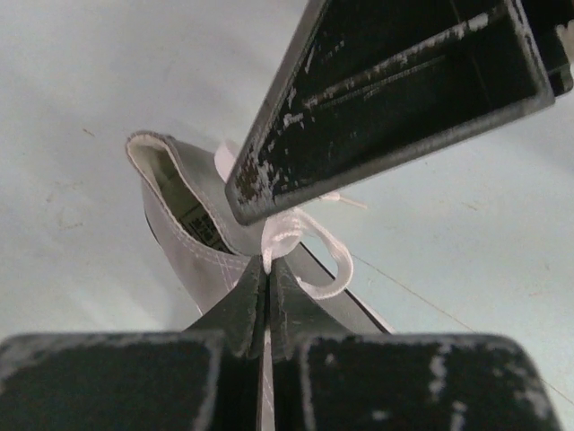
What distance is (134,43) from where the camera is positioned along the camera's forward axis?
281 millimetres

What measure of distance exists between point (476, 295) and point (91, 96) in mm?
286

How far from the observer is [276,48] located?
0.28 metres

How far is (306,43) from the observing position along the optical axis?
9.9 cm

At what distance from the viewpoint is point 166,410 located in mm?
30

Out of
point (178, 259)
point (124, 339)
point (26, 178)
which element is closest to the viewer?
point (124, 339)

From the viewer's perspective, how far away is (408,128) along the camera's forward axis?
0.10 m

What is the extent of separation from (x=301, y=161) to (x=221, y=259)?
86 mm

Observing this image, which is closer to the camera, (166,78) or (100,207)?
(100,207)

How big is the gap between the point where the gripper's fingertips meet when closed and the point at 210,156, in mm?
88

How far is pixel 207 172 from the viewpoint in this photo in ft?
0.66

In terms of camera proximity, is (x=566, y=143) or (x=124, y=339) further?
(x=566, y=143)

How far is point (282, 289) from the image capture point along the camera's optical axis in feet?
0.35

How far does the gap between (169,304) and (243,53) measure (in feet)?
0.60

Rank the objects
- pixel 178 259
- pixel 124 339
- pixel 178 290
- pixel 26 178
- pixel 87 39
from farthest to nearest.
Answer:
pixel 87 39 → pixel 26 178 → pixel 178 290 → pixel 178 259 → pixel 124 339

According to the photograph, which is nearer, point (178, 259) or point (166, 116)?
point (178, 259)

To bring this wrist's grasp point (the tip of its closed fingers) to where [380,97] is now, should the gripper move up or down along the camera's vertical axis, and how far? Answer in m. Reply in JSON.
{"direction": "up", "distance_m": 0.048}

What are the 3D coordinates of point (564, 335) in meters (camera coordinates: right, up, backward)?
(0.160, -0.069, -0.225)

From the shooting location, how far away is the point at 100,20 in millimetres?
288

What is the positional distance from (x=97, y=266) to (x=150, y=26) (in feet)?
0.59

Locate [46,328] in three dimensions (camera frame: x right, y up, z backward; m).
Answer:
(-0.144, -0.067, -0.224)

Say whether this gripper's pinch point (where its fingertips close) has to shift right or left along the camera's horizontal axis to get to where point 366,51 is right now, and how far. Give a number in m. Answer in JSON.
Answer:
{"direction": "right", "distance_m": 0.027}

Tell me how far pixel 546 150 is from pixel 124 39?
307 millimetres

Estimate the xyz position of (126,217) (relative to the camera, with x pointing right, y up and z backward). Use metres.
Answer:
(-0.103, -0.001, -0.243)

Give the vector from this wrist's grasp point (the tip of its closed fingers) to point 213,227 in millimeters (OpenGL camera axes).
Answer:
(-30, 12, -46)

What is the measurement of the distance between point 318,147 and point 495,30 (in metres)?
0.05

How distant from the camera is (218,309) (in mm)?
92
